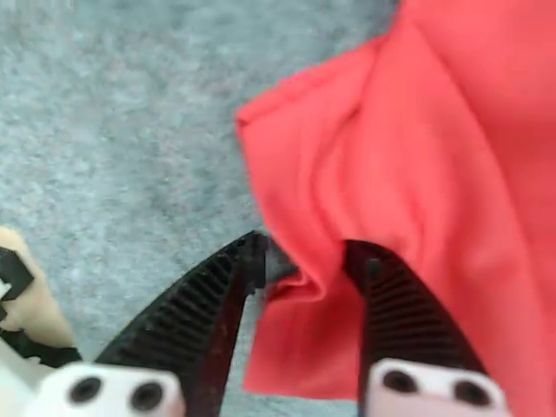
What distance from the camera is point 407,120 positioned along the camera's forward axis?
9.3 centimetres

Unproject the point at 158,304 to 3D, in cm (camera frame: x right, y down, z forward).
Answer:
(-2.8, 2.5, 9.8)

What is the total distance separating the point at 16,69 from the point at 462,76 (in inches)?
4.24

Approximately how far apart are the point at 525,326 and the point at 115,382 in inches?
4.16

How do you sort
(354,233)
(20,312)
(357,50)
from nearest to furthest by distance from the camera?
(357,50)
(354,233)
(20,312)

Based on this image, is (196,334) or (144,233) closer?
(196,334)

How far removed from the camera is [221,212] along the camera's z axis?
0.114m

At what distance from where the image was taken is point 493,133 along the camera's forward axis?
3.65 inches

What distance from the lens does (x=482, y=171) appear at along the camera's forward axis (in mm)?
96

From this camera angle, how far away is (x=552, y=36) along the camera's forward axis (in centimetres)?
8.0

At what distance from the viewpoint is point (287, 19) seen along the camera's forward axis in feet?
0.282

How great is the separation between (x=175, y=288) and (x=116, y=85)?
53 mm

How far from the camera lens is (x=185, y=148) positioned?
105mm

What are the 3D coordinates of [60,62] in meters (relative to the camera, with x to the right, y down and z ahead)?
(-0.052, -0.035, 0.097)

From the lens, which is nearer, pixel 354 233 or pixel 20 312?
pixel 354 233

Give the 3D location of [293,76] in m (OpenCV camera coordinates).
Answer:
(0.005, -0.029, 0.092)

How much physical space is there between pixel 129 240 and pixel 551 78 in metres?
0.119

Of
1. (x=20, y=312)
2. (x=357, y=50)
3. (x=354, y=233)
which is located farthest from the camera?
(x=20, y=312)

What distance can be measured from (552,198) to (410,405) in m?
0.064

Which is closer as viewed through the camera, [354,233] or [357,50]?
[357,50]

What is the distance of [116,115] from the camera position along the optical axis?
103 millimetres

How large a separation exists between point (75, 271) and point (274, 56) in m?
0.098

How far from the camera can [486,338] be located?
0.114 m
